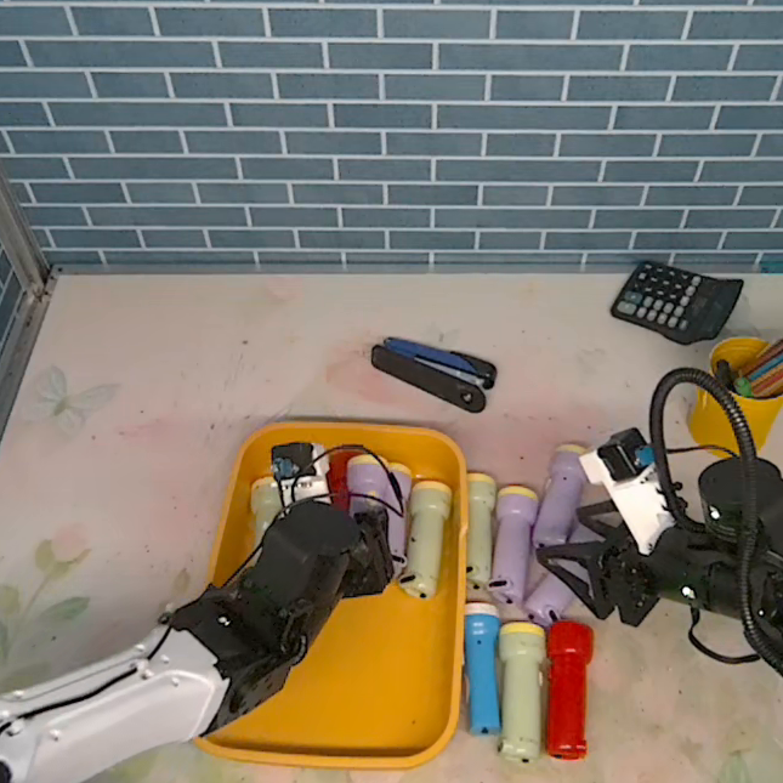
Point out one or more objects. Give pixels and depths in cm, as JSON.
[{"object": "green flashlight beside tray", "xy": [482, 487], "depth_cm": 97.8}, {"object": "green flashlight", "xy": [523, 739], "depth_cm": 81.4}, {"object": "black desk calculator", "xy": [687, 308], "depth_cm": 117.3}, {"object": "blue flashlight", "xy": [483, 630], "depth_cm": 87.8}, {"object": "black and blue stapler", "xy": [461, 379], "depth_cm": 110.1}]
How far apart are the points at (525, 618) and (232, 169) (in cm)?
66.4
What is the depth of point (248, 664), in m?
0.618
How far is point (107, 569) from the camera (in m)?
0.960
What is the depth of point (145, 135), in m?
1.116
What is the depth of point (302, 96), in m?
1.075
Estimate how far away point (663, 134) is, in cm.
111.7
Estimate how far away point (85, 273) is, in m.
1.256
